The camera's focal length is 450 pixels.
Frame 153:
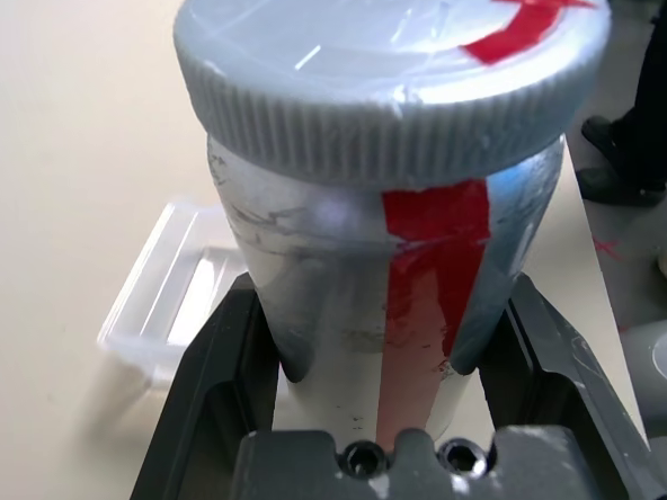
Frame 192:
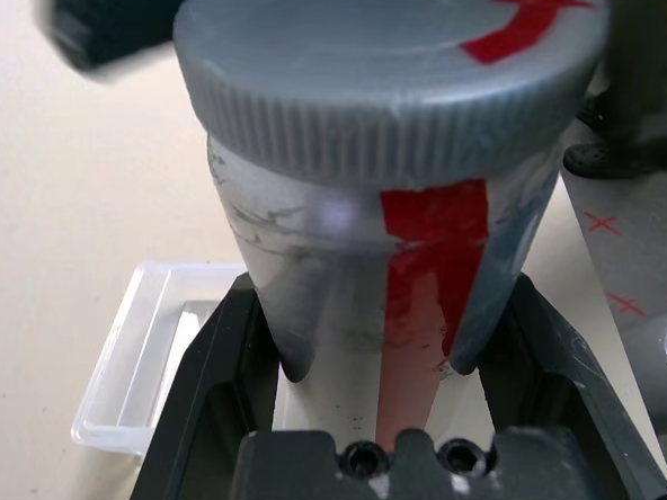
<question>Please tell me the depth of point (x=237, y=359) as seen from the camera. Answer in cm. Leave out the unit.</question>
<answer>8.2</answer>
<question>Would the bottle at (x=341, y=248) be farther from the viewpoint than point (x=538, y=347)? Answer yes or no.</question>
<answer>No.</answer>
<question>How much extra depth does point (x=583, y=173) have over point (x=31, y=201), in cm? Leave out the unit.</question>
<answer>103.7</answer>
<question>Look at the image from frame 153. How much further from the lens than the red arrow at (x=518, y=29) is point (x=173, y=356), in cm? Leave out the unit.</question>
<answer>15.0</answer>
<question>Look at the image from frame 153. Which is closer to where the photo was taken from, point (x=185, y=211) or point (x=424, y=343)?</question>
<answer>point (x=424, y=343)</answer>
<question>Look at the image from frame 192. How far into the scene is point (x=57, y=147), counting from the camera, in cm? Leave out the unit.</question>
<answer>32.3</answer>
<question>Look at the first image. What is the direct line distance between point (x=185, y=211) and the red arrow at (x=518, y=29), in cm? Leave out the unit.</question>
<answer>22.8</answer>
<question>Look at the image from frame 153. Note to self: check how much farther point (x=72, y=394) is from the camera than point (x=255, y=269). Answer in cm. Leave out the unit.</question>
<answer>11.5</answer>
